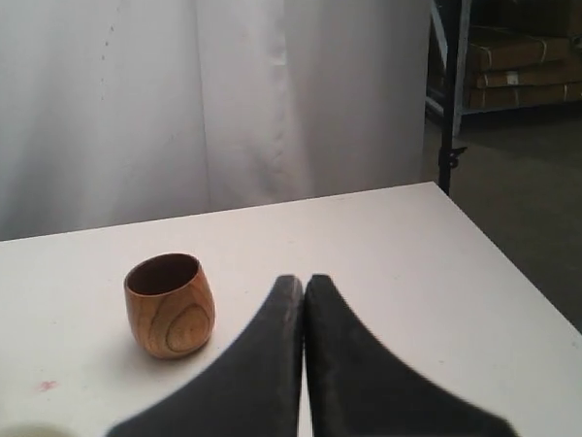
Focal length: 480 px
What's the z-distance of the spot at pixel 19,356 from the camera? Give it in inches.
The spot at pixel 19,356 sits about 18.4 inches away.
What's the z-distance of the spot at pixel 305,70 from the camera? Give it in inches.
The spot at pixel 305,70 sits about 32.4 inches away.
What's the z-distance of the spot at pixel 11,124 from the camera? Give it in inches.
The spot at pixel 11,124 sits about 31.2 inches away.
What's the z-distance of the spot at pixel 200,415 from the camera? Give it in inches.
The spot at pixel 200,415 sits about 2.4 inches away.
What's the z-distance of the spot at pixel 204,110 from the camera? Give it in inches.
The spot at pixel 204,110 sits about 32.1 inches away.
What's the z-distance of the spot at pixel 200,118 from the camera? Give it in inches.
The spot at pixel 200,118 sits about 32.3 inches away.
